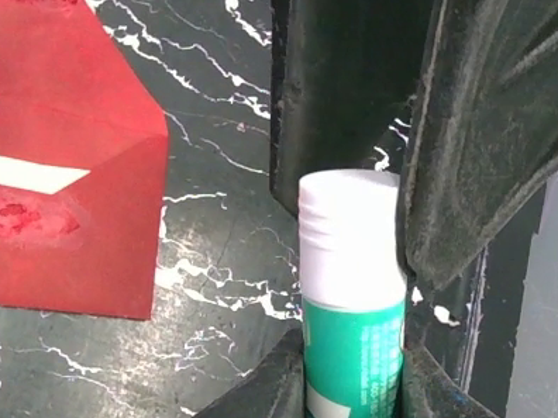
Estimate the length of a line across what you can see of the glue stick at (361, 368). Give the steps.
Real size ≈ 1.8 cm
Endpoints: (305, 370), (400, 367)
Size in the image = √((400 − 305)² + (370 − 367)²) = 95 px
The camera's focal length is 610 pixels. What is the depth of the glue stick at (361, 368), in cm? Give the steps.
Depth = focal length × real size / size in the image = 610 × 1.8 / 95 = 11.6 cm
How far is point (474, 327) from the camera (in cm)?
49.7
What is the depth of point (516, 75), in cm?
10.0
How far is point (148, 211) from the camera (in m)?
0.350
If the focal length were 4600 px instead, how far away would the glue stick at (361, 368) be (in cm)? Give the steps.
Depth = focal length × real size / size in the image = 4600 × 1.8 / 95 = 87.2 cm
